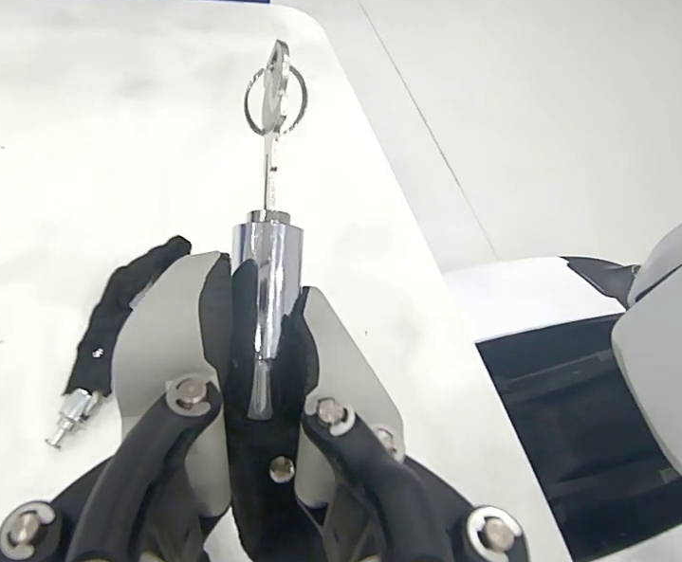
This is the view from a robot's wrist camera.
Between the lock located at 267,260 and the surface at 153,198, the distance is 274 millimeters.
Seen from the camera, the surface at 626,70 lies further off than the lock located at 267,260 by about 2176 millimeters.
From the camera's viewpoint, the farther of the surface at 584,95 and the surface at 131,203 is the surface at 584,95.
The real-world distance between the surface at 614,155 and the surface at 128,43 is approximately 1910 millimeters.
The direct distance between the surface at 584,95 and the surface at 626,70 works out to 451 millimeters.
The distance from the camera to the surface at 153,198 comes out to 348 millimeters.
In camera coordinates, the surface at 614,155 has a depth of 1871 millimeters.
